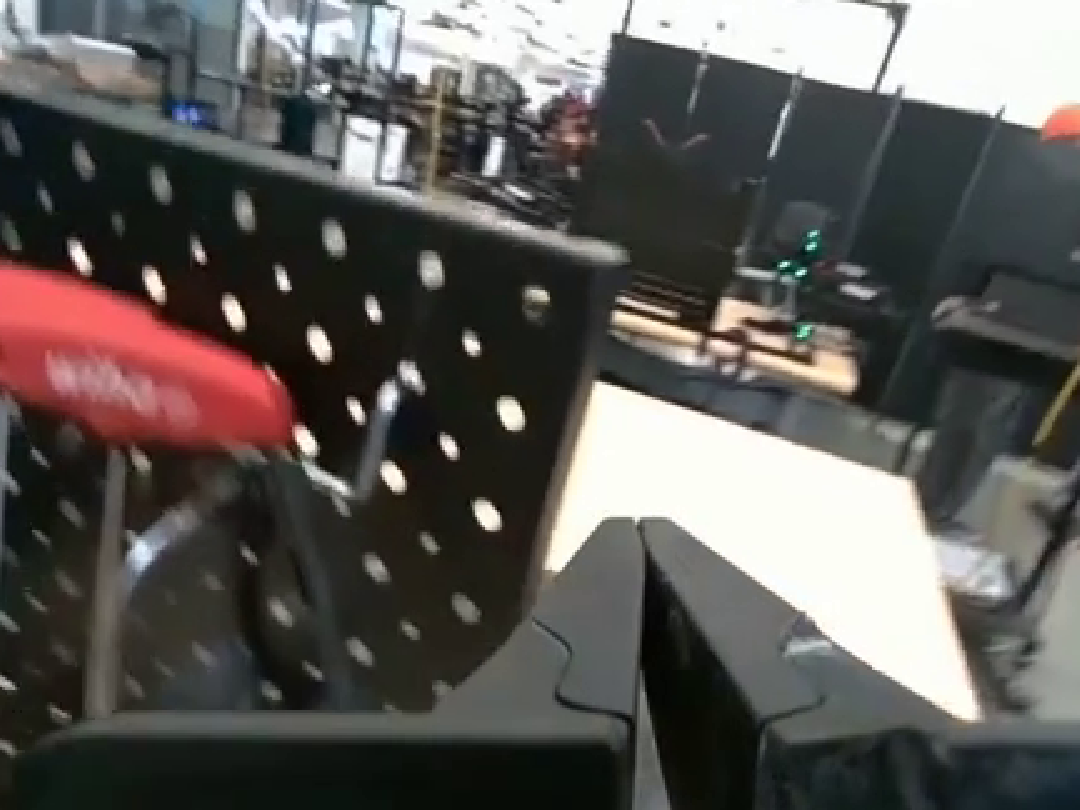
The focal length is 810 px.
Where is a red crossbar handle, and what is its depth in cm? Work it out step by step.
Position in the image: (111, 371)
Opposite edges: (115, 440), (129, 321)
Size in pixels = sqrt((129 - 115)**2 + (440 - 321)**2) = 120 px
True size ~ 2.7 cm
Distance = focal length * true size / size in pixels = 810 * 2.7 / 120 = 18.2 cm
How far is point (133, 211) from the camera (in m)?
0.201
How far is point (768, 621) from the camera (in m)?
0.072
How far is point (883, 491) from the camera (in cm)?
144.9
